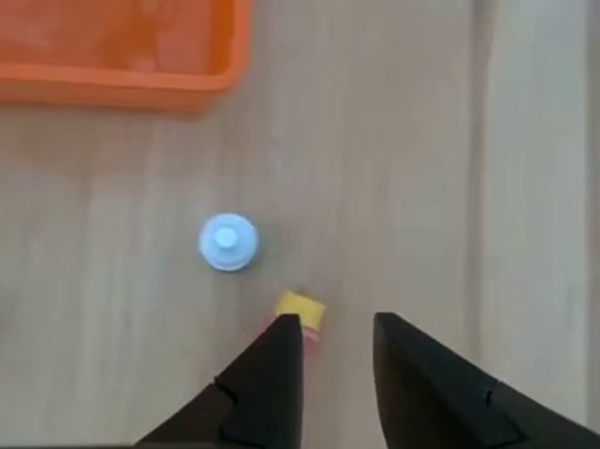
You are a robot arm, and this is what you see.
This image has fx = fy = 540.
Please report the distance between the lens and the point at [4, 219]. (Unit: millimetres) 187
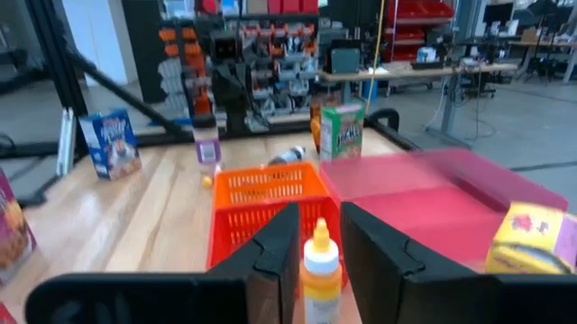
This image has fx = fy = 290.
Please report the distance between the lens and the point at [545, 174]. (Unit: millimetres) 2198
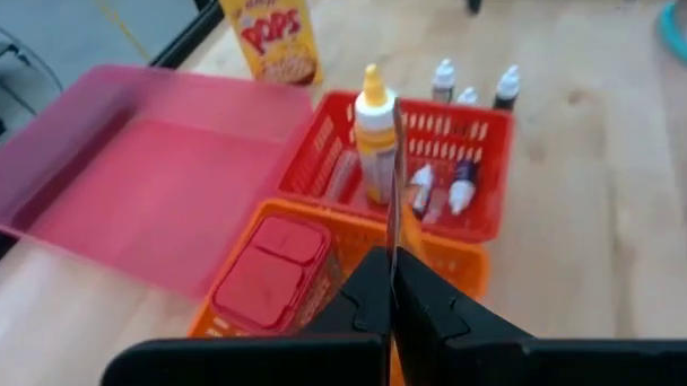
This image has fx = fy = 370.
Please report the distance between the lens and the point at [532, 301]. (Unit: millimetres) 238
